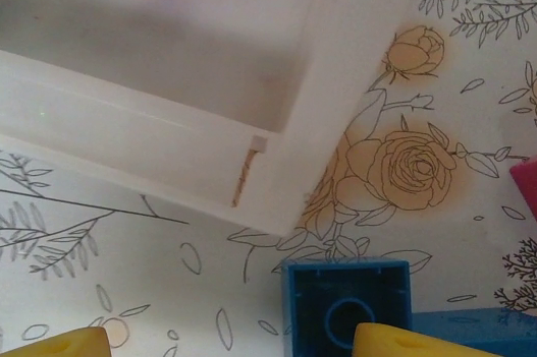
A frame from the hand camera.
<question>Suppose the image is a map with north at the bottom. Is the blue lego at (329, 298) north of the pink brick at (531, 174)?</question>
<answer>yes</answer>
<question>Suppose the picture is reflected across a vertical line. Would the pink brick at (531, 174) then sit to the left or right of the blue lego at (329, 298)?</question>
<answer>left</answer>
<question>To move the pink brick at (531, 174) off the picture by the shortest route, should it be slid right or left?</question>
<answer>right</answer>
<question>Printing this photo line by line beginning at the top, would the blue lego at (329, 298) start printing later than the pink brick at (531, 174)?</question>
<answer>yes</answer>
